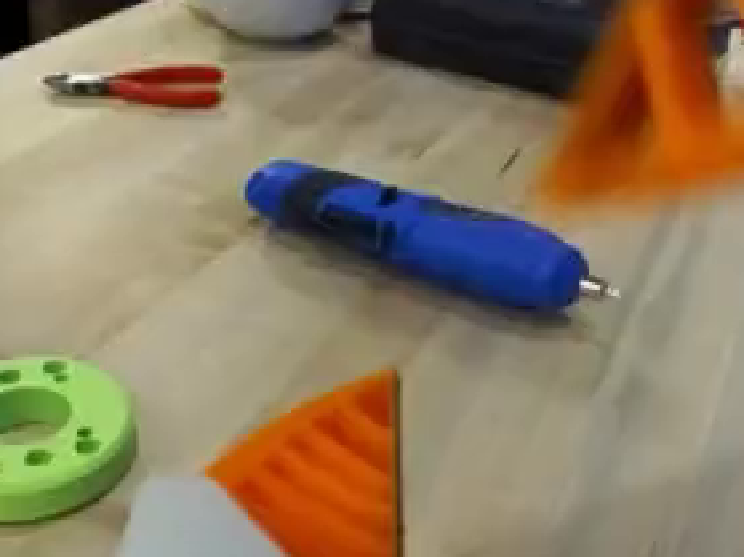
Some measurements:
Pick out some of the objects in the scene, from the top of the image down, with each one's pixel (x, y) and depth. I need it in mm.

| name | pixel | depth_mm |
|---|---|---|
| red handled pliers | [188, 86] | 750 |
| blue electric screwdriver | [478, 254] | 508 |

